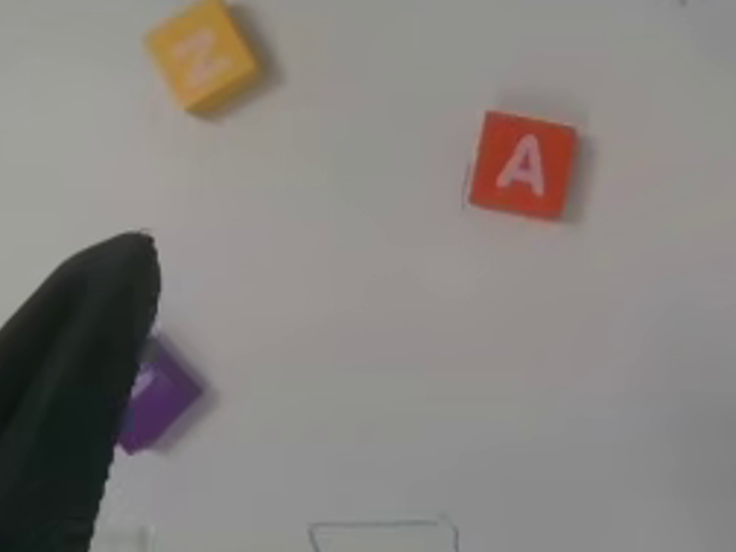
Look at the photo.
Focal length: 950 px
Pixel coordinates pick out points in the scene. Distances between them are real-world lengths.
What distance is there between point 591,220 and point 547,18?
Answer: Around 69 millimetres.
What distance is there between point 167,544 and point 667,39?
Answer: Around 241 millimetres.
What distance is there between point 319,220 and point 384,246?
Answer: Around 24 millimetres.
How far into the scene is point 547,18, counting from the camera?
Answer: Around 316 millimetres.
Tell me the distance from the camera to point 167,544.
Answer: Around 332 millimetres.
